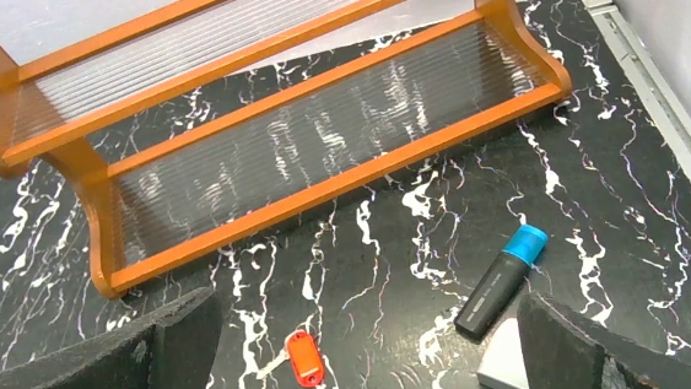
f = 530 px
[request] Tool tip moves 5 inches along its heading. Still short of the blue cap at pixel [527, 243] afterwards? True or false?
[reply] true
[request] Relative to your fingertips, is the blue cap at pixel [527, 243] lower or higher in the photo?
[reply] higher
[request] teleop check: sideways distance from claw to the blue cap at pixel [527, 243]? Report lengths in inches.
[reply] right: 4.7 inches
